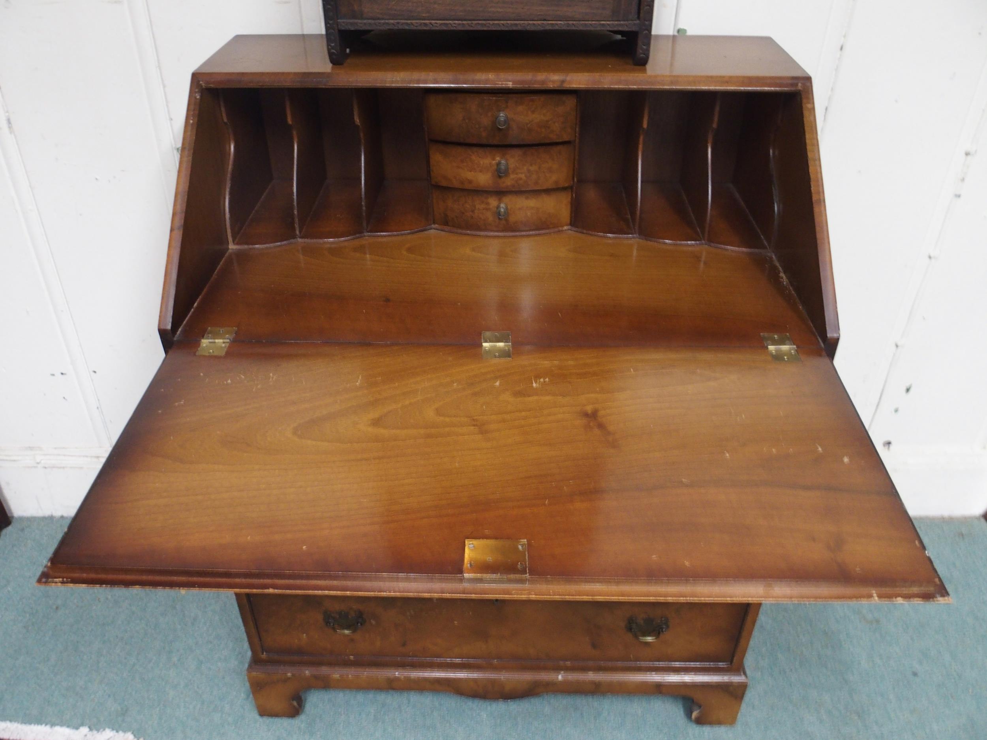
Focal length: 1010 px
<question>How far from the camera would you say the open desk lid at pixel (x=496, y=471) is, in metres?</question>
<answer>1.085 m or so.</answer>
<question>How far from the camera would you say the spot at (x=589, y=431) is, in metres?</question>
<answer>1.123 m or so.</answer>
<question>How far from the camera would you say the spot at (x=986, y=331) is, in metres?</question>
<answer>1.680 m or so.</answer>
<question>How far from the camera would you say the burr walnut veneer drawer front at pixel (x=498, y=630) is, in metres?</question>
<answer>1.340 m or so.</answer>
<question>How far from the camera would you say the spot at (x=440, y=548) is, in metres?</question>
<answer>1.018 m or so.</answer>
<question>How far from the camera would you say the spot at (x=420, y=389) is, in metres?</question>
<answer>1.171 m or so.</answer>
